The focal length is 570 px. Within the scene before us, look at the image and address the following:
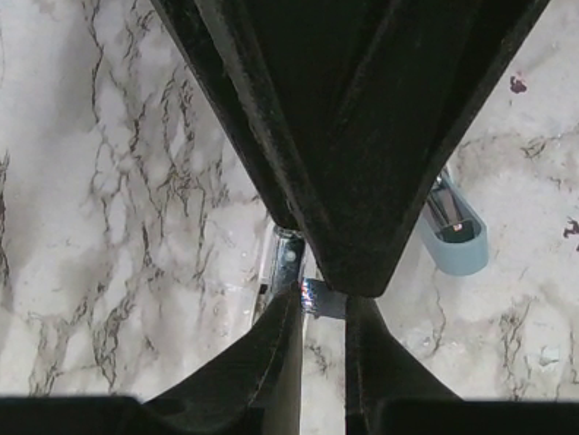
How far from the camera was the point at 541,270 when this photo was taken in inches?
11.12

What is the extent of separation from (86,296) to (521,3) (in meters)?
0.254

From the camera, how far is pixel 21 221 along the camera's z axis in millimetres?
294

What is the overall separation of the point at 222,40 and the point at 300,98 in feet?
0.049

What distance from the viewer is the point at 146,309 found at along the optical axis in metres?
0.291

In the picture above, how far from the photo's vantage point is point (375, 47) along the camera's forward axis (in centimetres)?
9.3

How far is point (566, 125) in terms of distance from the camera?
11.14 inches

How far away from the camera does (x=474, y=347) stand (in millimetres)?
284

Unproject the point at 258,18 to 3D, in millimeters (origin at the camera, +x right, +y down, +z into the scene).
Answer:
(-4, -29, 86)

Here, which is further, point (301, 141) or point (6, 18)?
point (6, 18)

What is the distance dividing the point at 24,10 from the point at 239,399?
0.915 ft

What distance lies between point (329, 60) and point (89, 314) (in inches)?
9.29

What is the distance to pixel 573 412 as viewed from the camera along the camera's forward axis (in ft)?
0.103

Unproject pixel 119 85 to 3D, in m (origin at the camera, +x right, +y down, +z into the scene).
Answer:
(-0.083, -0.065, 0.293)

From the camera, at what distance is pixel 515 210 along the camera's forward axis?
28.4 cm

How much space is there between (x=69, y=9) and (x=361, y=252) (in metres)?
0.246

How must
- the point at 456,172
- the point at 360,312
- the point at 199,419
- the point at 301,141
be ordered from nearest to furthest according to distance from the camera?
1. the point at 199,419
2. the point at 301,141
3. the point at 360,312
4. the point at 456,172

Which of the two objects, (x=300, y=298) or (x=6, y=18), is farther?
(x=6, y=18)

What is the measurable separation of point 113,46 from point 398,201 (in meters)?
0.228

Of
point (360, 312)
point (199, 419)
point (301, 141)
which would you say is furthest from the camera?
point (360, 312)

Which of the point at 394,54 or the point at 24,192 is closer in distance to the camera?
the point at 394,54

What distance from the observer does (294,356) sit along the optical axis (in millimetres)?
107

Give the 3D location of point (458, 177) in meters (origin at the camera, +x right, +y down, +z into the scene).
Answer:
(0.086, -0.020, 0.285)
